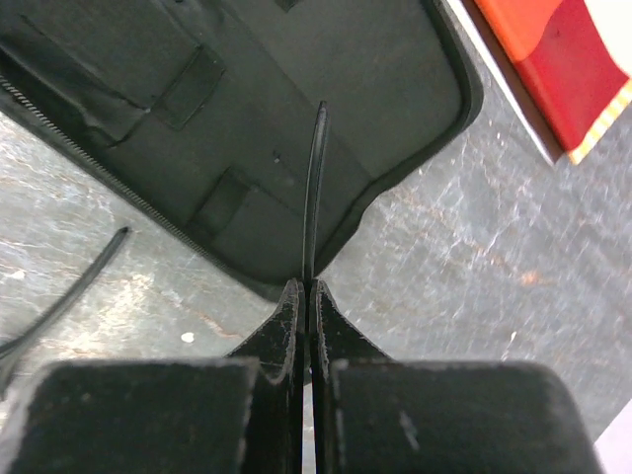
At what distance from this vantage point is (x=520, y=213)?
321mm

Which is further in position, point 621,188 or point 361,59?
point 621,188

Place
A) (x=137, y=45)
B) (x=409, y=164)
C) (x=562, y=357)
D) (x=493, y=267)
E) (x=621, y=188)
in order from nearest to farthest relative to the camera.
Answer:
(x=137, y=45)
(x=409, y=164)
(x=493, y=267)
(x=621, y=188)
(x=562, y=357)

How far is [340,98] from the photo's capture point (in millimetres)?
238

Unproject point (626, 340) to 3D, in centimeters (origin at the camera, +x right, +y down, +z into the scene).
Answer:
(34.6, 11.3, 42.3)

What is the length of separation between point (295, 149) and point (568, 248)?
281 millimetres

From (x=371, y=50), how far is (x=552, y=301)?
0.948 feet

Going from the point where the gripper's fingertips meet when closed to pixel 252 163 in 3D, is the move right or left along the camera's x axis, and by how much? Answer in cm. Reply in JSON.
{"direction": "left", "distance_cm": 3.4}

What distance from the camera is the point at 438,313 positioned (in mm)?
316

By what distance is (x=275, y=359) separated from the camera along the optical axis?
3.10 inches

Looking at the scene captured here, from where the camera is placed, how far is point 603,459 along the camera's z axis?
44.5 centimetres

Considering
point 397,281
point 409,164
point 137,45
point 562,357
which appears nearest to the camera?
point 137,45

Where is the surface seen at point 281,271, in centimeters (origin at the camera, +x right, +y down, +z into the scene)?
(-2.1, 2.2, 25.4)

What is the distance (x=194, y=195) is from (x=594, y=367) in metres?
0.453

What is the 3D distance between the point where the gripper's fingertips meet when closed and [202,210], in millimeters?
101

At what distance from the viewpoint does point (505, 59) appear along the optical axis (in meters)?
0.277

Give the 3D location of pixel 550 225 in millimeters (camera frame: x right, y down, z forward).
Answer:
(208, -11, 337)

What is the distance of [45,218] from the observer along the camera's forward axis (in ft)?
0.666

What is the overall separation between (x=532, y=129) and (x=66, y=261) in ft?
1.106

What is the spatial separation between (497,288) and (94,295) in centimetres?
30.7

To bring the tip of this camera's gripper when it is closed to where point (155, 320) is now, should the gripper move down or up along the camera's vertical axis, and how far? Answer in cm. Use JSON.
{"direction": "down", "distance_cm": 3.0}

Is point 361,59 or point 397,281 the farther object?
point 397,281

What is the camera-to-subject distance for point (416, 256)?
0.294 m

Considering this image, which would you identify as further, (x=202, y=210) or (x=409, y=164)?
(x=409, y=164)

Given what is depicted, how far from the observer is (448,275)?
1.016 ft

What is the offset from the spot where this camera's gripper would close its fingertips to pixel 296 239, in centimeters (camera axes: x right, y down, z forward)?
(-0.9, -2.0, 9.8)

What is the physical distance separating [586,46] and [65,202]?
375 millimetres
